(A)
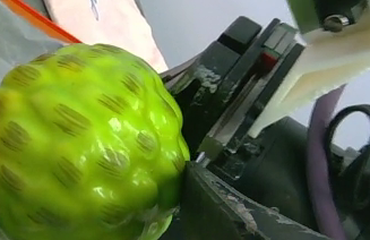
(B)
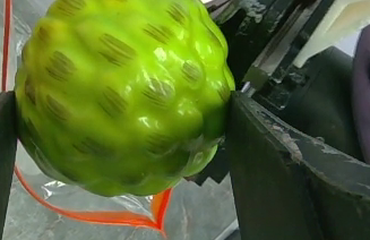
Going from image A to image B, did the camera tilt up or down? Down
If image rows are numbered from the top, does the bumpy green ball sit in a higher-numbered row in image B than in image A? No
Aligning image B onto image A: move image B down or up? Down
